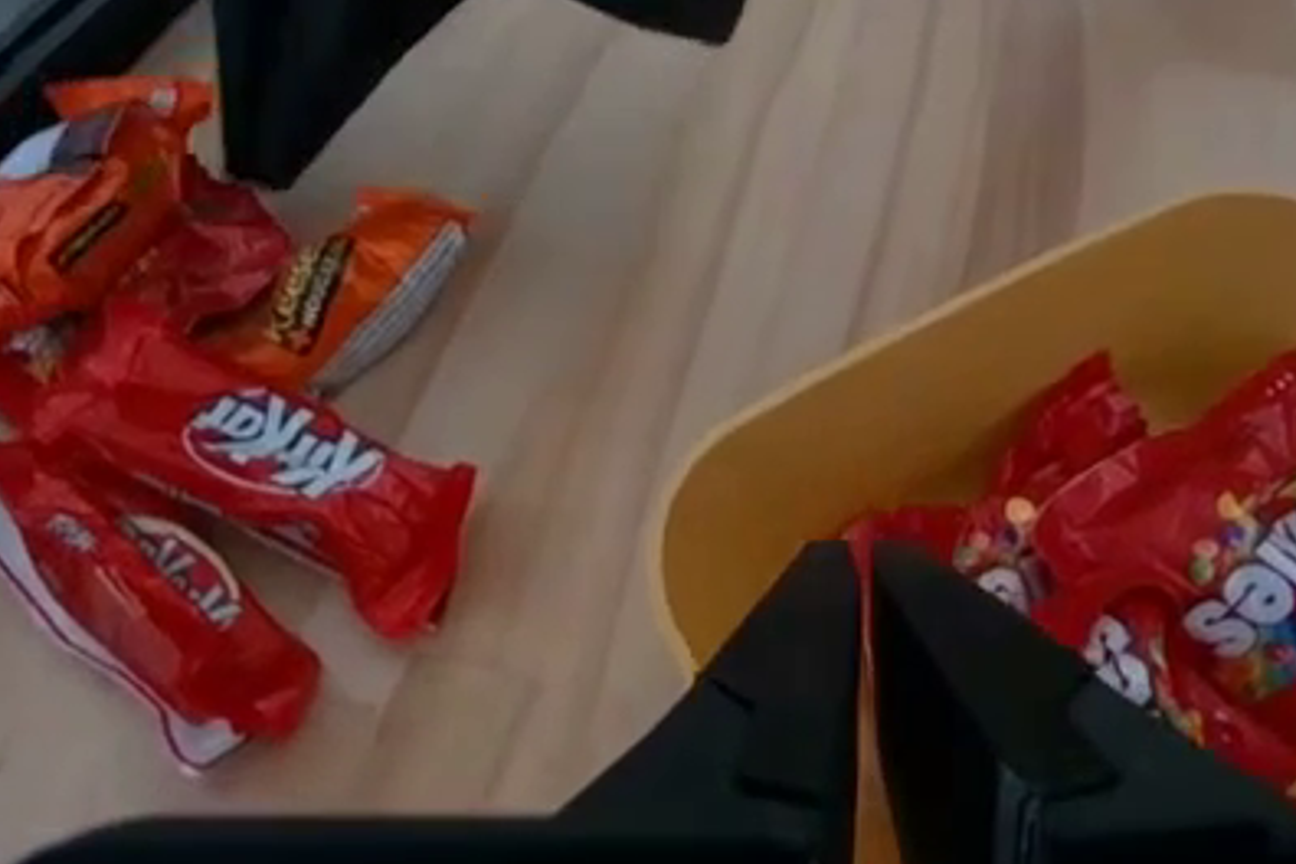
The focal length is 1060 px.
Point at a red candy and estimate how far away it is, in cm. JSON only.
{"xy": [243, 446], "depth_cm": 20.2}
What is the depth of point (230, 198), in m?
0.25
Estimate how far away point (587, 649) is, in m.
0.21
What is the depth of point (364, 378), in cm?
24.4
